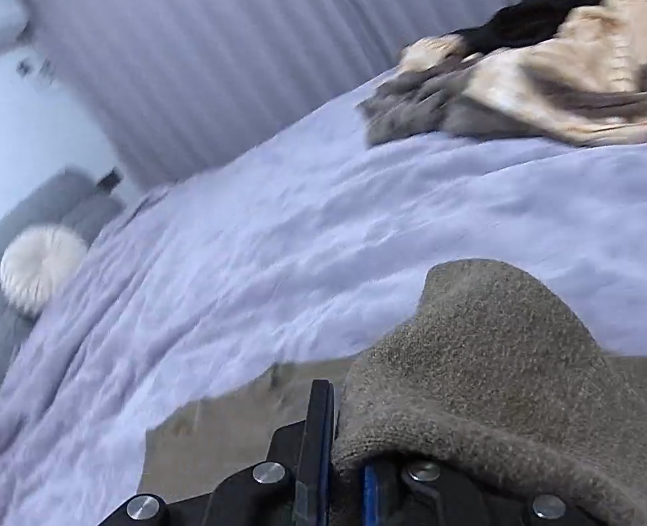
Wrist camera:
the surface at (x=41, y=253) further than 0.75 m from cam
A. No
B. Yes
B. Yes
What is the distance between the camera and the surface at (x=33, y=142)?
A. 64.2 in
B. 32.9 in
A. 64.2 in
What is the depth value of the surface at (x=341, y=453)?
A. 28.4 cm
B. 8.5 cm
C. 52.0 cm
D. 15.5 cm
B. 8.5 cm
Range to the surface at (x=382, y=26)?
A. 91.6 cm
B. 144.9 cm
B. 144.9 cm
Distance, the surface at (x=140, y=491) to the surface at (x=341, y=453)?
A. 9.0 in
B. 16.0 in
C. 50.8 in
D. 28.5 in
B. 16.0 in
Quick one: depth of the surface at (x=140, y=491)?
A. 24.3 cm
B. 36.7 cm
B. 36.7 cm
